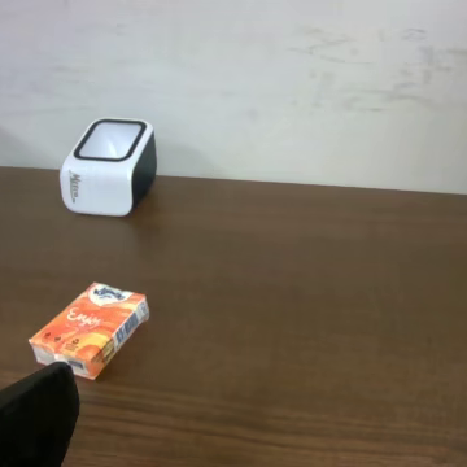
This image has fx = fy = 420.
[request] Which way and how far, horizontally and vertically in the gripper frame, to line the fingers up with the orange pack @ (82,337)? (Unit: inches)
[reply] 5.5in left, 4.8in down.
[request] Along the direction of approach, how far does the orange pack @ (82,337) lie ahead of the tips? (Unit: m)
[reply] 0.167m.
